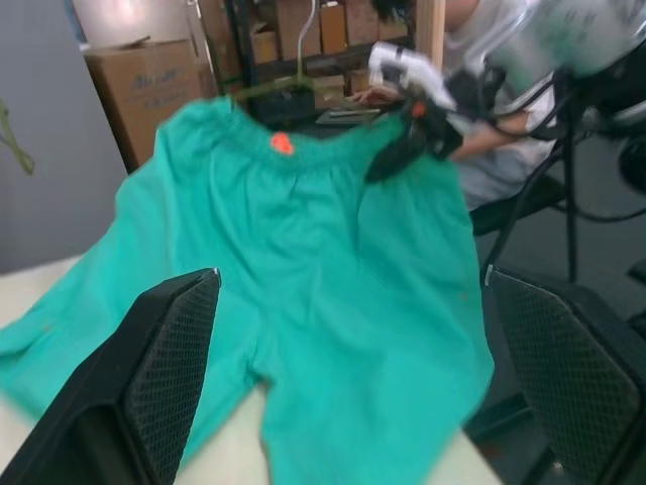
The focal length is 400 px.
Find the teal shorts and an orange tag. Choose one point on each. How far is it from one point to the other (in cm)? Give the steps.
Teal shorts: pixel (348, 308), depth ~ 34.6 cm
Orange tag: pixel (281, 143), depth ~ 41.8 cm
Difference across the image ~ 17.5 cm
Depth difference = 41.8 - 34.6 = 7.2 cm
Distance = sqrt(difference across the image**2 + depth difference**2) = sqrt(17.5**2 + 7.2**2) = 18.9 cm
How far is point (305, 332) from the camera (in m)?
0.331
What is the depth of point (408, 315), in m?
0.341
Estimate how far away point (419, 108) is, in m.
0.338
